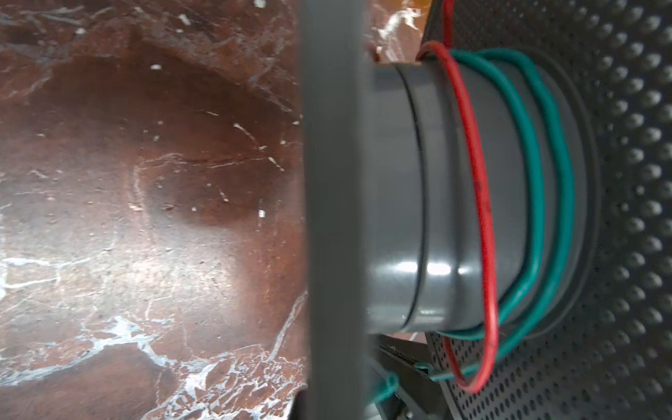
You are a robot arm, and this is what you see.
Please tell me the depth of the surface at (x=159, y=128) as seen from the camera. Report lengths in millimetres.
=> Roughly 175 mm
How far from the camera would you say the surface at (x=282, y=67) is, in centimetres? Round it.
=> Roughly 21 cm
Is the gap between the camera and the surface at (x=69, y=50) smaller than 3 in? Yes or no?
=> No
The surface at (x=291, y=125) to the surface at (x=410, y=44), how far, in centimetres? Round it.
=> Roughly 12 cm
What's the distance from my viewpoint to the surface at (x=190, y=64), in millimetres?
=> Roughly 176 mm
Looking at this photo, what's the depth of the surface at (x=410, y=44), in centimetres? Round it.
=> Roughly 27 cm
